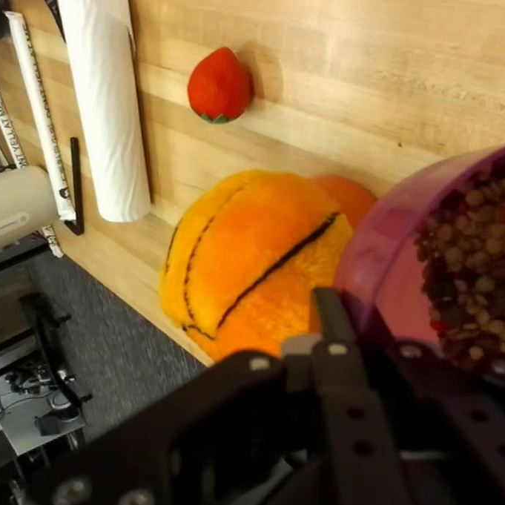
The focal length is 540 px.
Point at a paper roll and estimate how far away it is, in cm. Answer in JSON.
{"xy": [112, 49], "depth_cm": 45.0}
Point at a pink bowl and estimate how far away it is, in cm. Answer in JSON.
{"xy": [379, 275], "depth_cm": 14.8}
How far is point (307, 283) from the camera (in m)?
0.264
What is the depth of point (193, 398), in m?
0.106
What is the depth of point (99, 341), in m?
3.951
